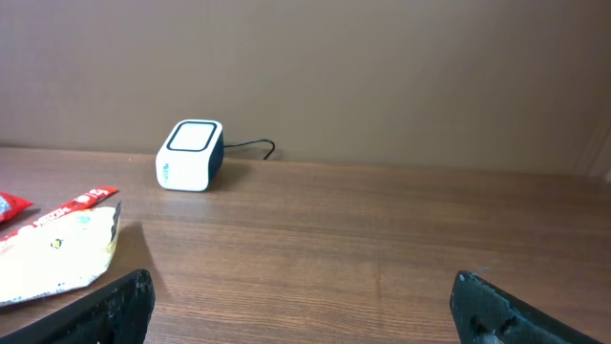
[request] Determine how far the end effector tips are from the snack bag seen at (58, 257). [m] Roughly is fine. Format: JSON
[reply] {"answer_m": 0.33}
